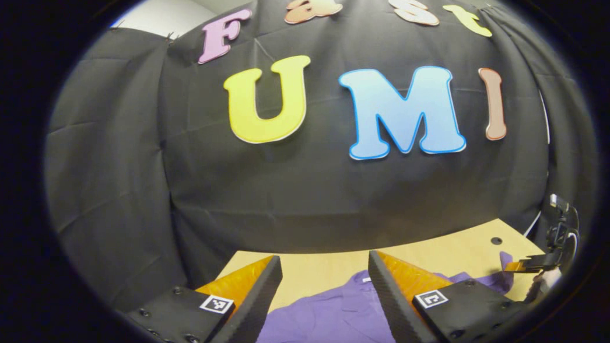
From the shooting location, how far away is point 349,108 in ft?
1.917

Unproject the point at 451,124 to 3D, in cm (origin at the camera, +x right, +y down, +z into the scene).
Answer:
(48.9, -18.3, 46.8)

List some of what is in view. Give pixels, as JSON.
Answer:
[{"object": "sleeve", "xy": [487, 278]}]

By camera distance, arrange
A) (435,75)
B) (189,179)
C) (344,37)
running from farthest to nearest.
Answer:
(189,179), (344,37), (435,75)

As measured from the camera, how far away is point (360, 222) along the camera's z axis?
2.070 ft

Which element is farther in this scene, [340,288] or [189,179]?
[189,179]

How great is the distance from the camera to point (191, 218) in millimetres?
860

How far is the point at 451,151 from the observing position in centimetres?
48.7

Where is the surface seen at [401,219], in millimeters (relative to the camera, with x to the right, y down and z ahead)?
(351, 200, 598)

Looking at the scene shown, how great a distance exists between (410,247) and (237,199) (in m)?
0.739

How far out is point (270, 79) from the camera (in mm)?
645

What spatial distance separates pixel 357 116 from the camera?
0.572 meters

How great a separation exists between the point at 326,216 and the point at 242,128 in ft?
1.639

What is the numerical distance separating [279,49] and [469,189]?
1.000 m

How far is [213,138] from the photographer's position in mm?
731

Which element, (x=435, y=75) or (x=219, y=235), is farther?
(x=219, y=235)

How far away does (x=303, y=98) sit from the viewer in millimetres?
617

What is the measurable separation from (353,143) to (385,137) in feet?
0.355
